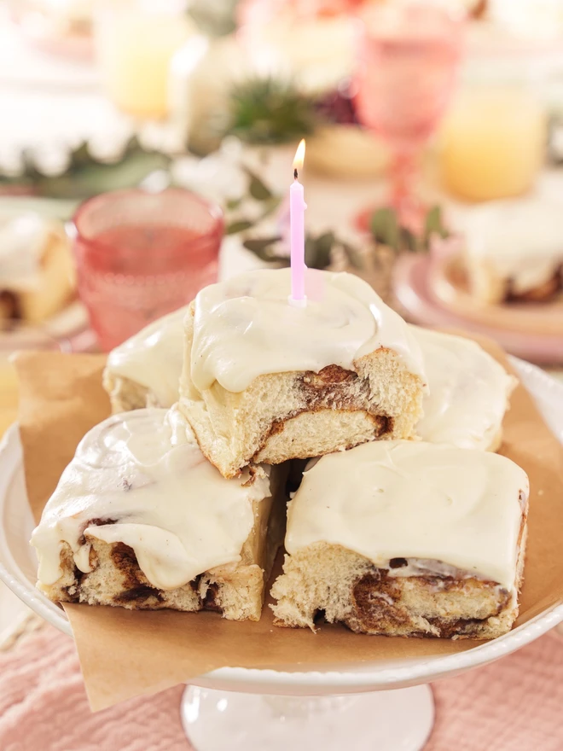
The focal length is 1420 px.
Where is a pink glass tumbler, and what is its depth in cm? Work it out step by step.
Position in the image: (142, 256)
Endpoints: (88, 309), (204, 200)
Size in the image = √((204 - 88)² + (309 - 200)²) = 159 px
Real size ≈ 8.2 cm
Depth = focal length × real size / size in the image = 1420 × 8.2 / 159 = 73.2 cm
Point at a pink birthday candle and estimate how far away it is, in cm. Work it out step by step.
Position in the image: (298, 233)
Endpoints: (298, 305), (299, 142)
Size in the image = √((299 - 298)² + (305 - 142)²) = 163 px
Real size ≈ 5.8 cm
Depth = focal length × real size / size in the image = 1420 × 5.8 / 163 = 50.5 cm
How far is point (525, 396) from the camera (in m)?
0.63
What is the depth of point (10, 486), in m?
0.56
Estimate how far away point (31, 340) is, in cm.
74.1
